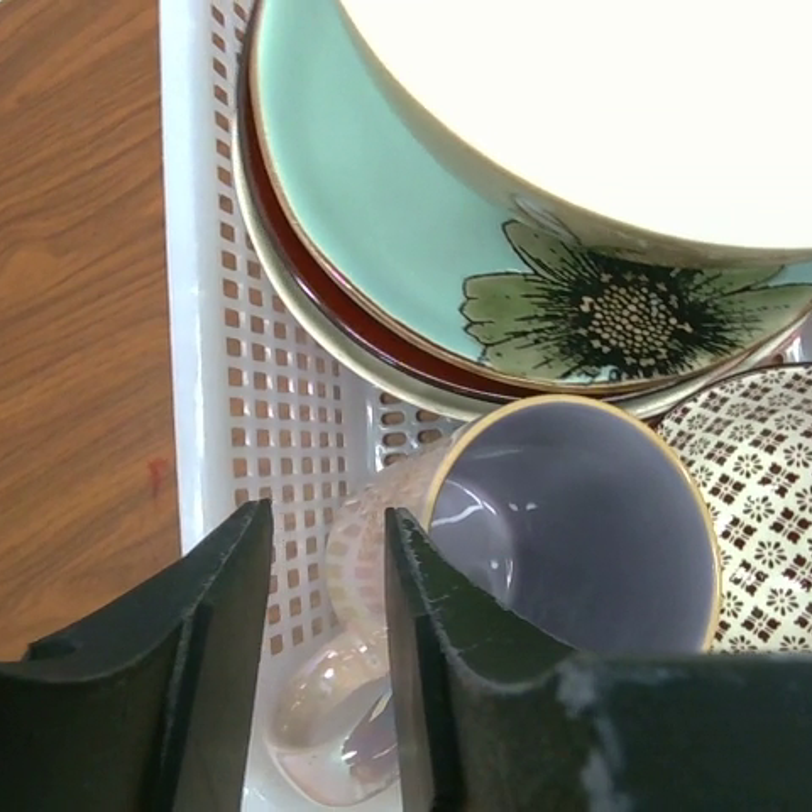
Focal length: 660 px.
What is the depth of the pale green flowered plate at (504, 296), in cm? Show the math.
Physical size ≈ 16.1 cm
Edges: (255, 114), (737, 353)
Apparent size = √((737 - 255)² + (353 - 114)²) = 538 px
Distance = focal length · physical size / apparent size = 660 · 16.1 / 538 = 19.8 cm
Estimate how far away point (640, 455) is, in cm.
18.2
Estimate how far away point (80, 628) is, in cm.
8.0
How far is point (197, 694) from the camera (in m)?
0.080
